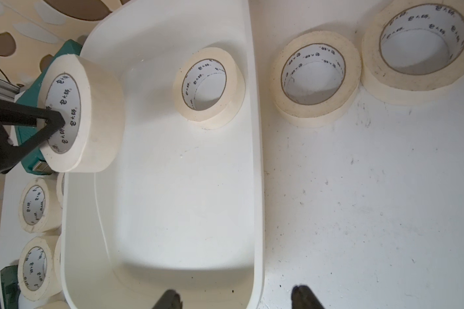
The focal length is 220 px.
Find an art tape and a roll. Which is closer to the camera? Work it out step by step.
Art tape: pixel (208, 86), depth ≈ 38.7 cm
Roll: pixel (443, 12), depth ≈ 24.9 cm
Compare the depths: 24.9 < 38.7
Closer to the camera: roll
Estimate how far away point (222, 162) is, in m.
0.36
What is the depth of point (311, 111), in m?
0.28
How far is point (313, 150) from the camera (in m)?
0.31
